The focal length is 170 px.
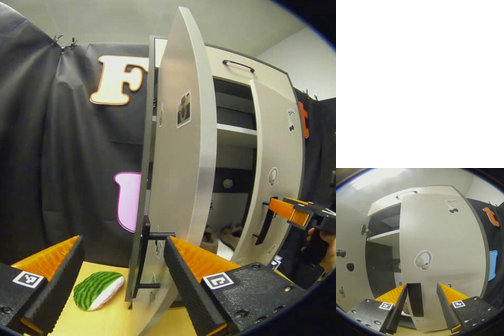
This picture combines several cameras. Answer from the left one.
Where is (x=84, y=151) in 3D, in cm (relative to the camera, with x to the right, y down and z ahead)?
(-35.3, -8.1, 65.2)

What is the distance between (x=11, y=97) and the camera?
393 mm

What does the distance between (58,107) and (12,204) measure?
21.62 inches

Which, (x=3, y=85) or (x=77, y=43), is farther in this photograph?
(x=77, y=43)

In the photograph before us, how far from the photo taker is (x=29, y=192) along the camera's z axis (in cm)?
53.9

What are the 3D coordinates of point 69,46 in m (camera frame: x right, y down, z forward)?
(-0.510, -0.818, 0.608)

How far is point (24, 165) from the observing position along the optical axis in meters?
0.515

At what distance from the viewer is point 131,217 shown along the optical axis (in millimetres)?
696

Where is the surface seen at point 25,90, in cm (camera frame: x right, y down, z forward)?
(-58.9, -39.3, 46.2)

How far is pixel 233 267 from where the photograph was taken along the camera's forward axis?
9.3 centimetres

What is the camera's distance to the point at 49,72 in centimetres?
57.4

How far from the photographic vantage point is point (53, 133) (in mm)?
623

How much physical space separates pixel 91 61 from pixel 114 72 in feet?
0.534

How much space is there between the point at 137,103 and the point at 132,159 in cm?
28.0

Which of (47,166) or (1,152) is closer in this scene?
(1,152)

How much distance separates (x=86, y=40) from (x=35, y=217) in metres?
1.163

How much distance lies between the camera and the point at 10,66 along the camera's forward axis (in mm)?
329

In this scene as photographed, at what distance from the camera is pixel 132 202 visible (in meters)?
0.695

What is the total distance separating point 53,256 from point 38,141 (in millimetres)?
742

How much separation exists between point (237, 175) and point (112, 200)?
56.2 centimetres
